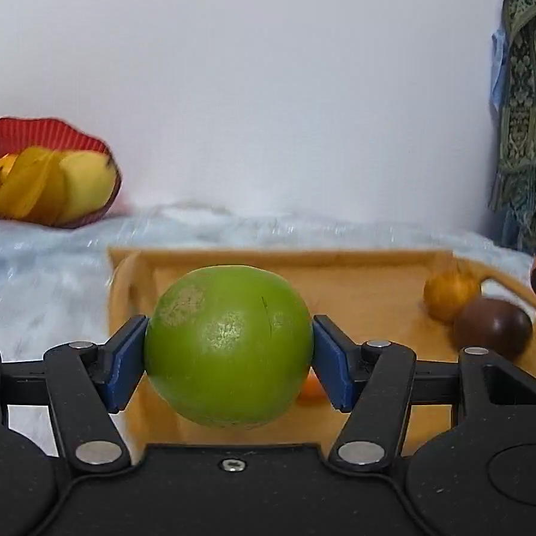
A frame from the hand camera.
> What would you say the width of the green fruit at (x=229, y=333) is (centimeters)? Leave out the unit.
5.0
